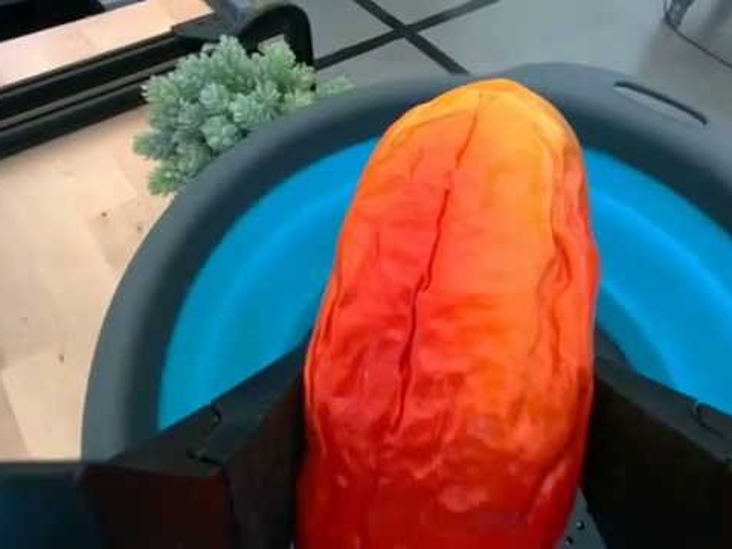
what's the real distance the blue bowl @ (719, 290) to the red-orange elongated fruit @ (450, 305)
Answer in millimetres.
Answer:
130 mm
If you stretched a string from pixel (138, 386) straight to pixel (715, 475), how long would it be? Answer in millimetres.
Answer:
110 mm
Give me the depth of the red-orange elongated fruit @ (450, 305). Answer in millimetres.
Answer:
77 mm
Determine the distance from pixel (112, 177) to pixel (528, 150). Answer in millimetres.
Answer:
440 mm
By what amount is the blue bowl @ (719, 290) deeper than pixel (522, 93)? Answer in millimetres.
Answer:
61 mm
